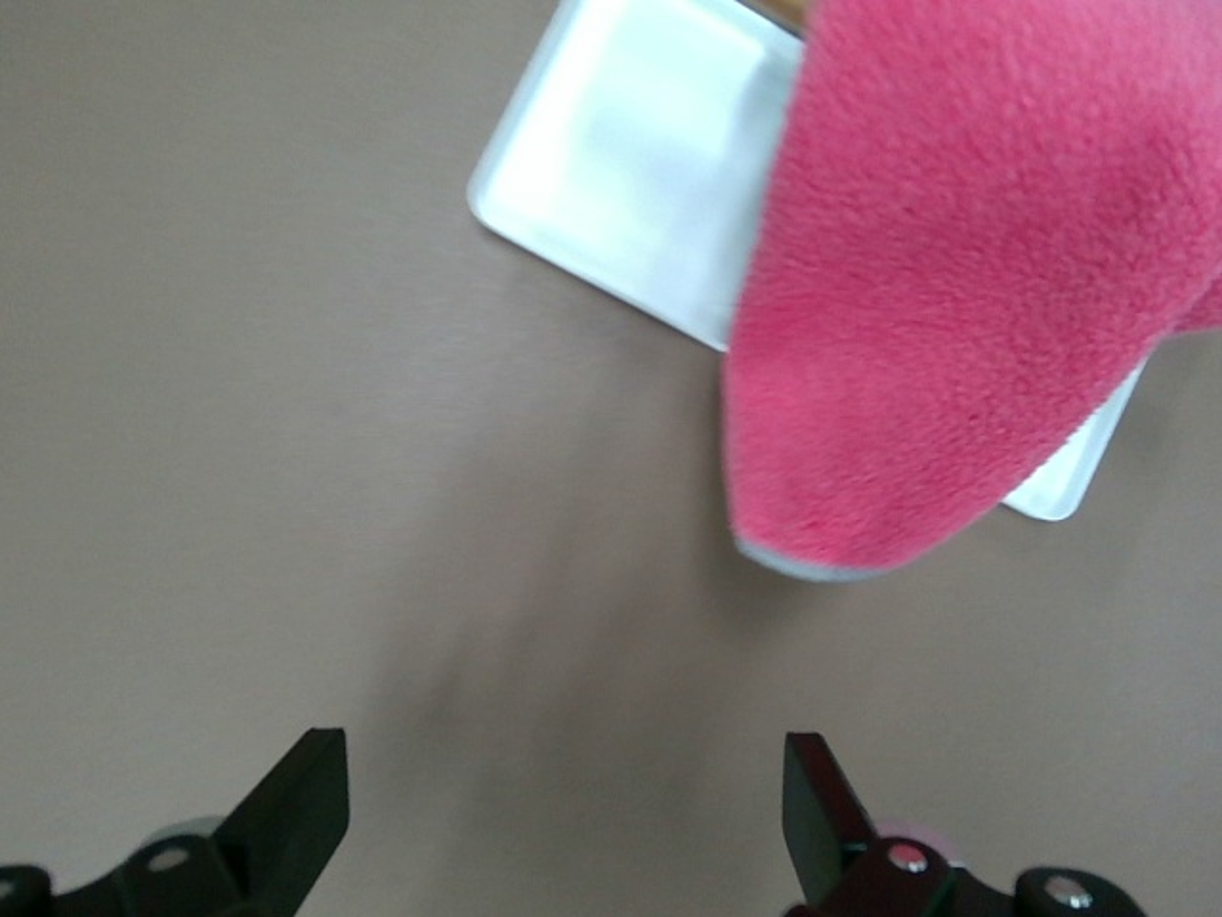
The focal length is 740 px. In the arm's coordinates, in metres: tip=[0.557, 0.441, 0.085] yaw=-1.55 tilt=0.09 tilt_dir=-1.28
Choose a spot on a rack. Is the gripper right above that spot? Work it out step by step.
Rack: at (632, 163)
Spot straight below the gripper: (563, 632)
Error right in the picture: about 0.026 m
Error up in the picture: about 0.158 m
Picture right, in the arm's axes = (cos(yaw), sin(yaw)) = (cos(-1.55), sin(-1.55)) = (0.021, -1.000)
Picture up, in the arm's axes = (-sin(yaw), cos(yaw)) = (1.000, 0.021)
Move = error right * picture right + error up * picture up = 0.026 * (0.021, -1.000) + 0.158 * (1.000, 0.021) = (0.159, -0.023) m
New position = tip + move = (0.557, 0.441) + (0.159, -0.023) = (0.716, 0.418) m
Length of the move = sqrt(0.159^2 + (-0.023)^2) = 0.161 m
Lined up (within 0.02 m)? 0.161 >= 0.02, so no
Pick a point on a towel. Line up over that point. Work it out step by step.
Towel: at (955, 287)
Spot straight below the gripper: (563, 632)
Error right in the picture: about 0.085 m
Error up in the picture: about 0.099 m
Picture right, in the arm's axes = (cos(yaw), sin(yaw)) = (cos(-1.55), sin(-1.55)) = (0.021, -1.000)
Picture up, in the arm's axes = (-sin(yaw), cos(yaw)) = (1.000, 0.021)
Move = error right * picture right + error up * picture up = 0.085 * (0.021, -1.000) + 0.099 * (1.000, 0.021) = (0.101, -0.083) m
New position = tip + move = (0.557, 0.441) + (0.101, -0.083) = (0.658, 0.358) m
Length of the move = sqrt(0.101^2 + (-0.083)^2) = 0.131 m
Lined up before the move (within 0.02 m)? 0.131 >= 0.02, so no
